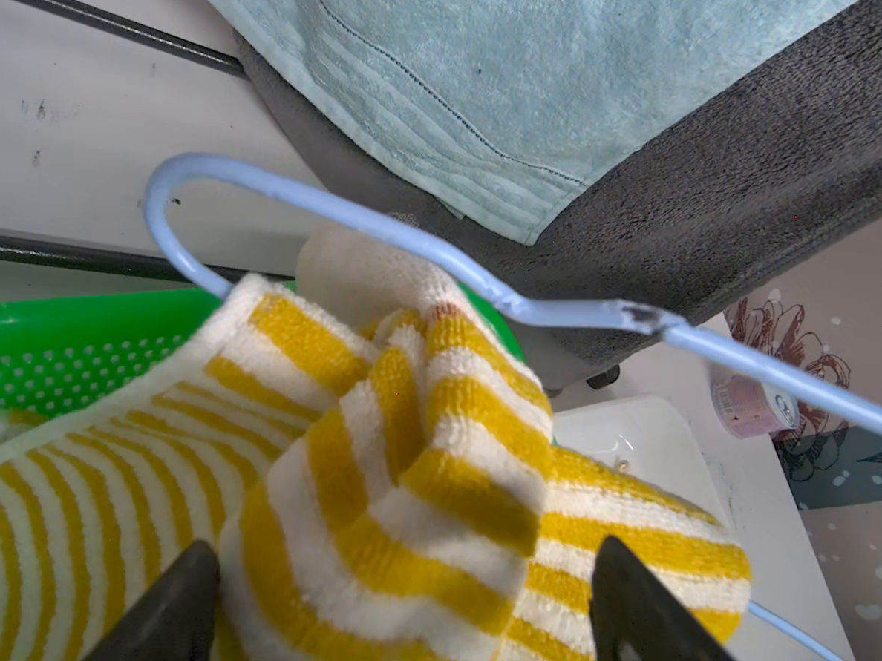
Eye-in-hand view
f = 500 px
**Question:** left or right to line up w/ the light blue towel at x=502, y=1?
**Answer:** right

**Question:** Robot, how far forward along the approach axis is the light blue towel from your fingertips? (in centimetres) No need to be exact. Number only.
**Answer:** 23

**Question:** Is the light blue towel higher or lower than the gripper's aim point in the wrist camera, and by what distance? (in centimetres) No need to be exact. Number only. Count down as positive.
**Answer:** -9

